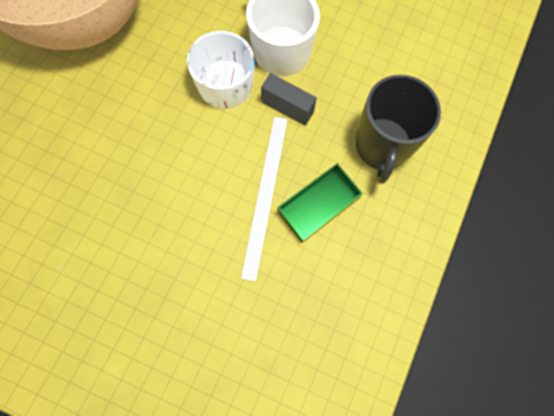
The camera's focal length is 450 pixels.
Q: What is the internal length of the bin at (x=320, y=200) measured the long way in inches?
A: 4
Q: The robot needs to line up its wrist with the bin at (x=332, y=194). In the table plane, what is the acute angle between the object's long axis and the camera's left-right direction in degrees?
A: 38
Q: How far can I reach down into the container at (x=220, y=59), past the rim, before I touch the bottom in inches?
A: 2
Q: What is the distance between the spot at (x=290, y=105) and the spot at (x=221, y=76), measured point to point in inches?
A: 4
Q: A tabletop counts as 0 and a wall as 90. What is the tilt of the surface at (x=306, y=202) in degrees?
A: 1
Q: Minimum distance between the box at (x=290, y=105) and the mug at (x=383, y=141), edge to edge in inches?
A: 2
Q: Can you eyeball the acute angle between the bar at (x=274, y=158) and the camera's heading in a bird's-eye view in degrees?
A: 9
